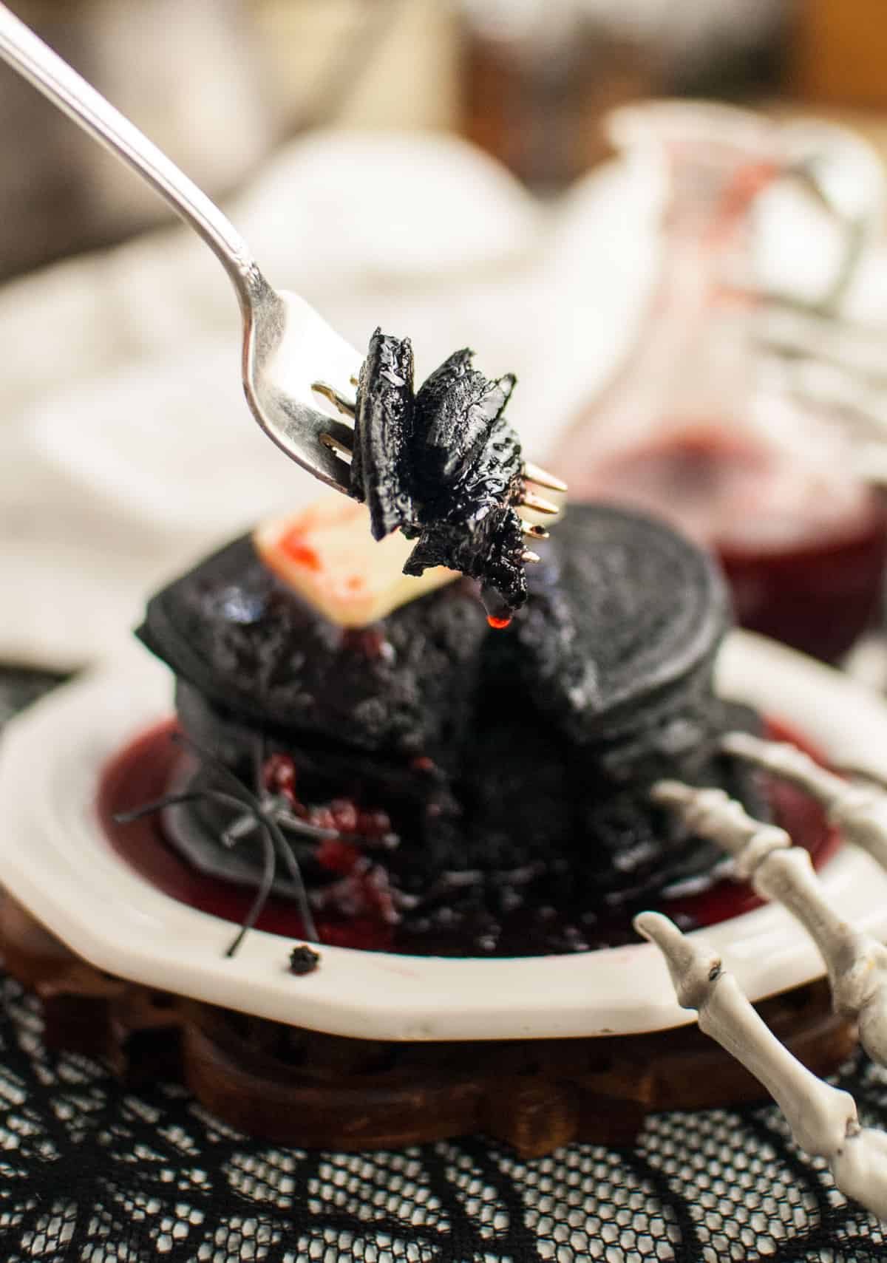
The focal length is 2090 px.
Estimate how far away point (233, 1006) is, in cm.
32.6
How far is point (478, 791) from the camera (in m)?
0.37
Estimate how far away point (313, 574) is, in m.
0.37
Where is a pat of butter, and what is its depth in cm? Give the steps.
Pixel: (344, 561)
Edges: (256, 528), (432, 591)
Size in the image = √((432 − 256)² + (591 − 528)²) = 187 px
Actual size ≈ 3.3 cm
Distance = focal length × actual size / size in the image = 2090 × 3.3 / 187 = 36.9 cm
